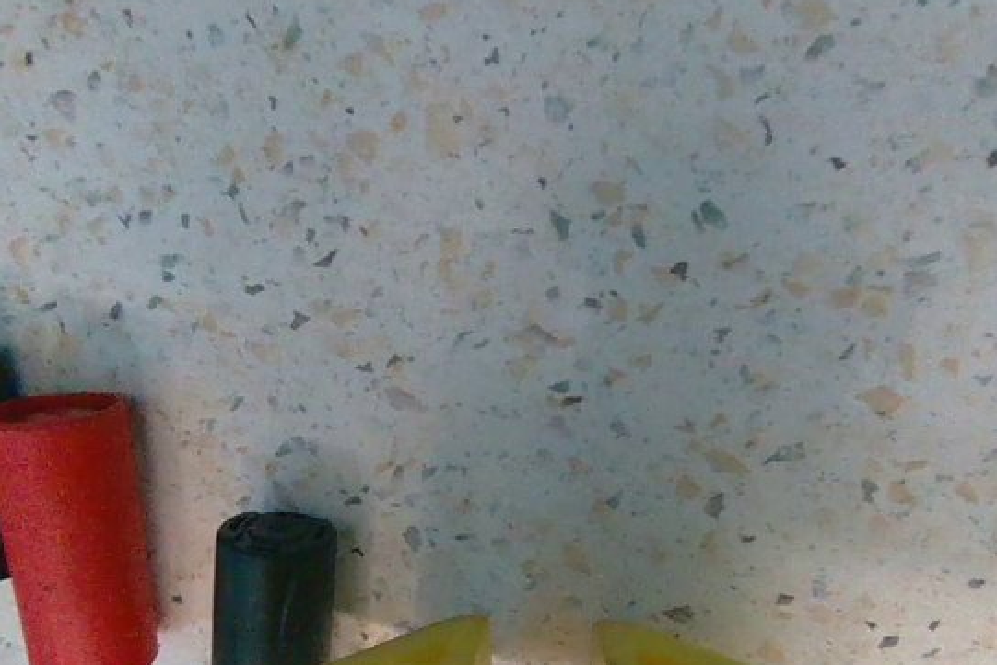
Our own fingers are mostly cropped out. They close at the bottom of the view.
Give me the in-plane correction for aiming the gripper at the black cap near x=271, y=599. Answer in inches.

Translate 1.3 inches left and 0.4 inches up.

Measure the sideways offset of the red cap near x=69, y=544 from the jaws. Answer in inches.

Just about 2.3 inches left.

